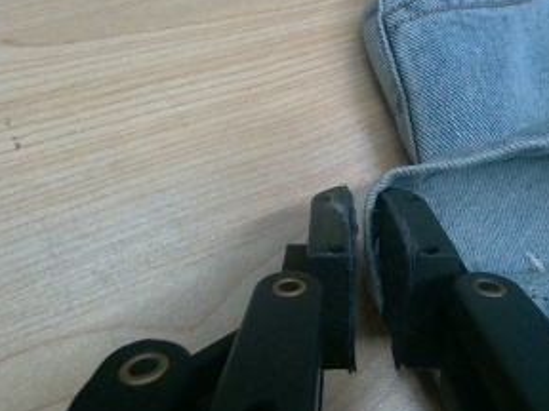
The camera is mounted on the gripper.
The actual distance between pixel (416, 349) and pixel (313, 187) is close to 6.2cm.
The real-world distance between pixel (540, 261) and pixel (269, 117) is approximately 9.0cm.
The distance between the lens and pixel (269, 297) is 7.0cm.
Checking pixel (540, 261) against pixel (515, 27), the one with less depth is pixel (540, 261).
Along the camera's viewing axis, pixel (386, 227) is 9.1cm out.
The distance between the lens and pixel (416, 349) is 7.8cm.
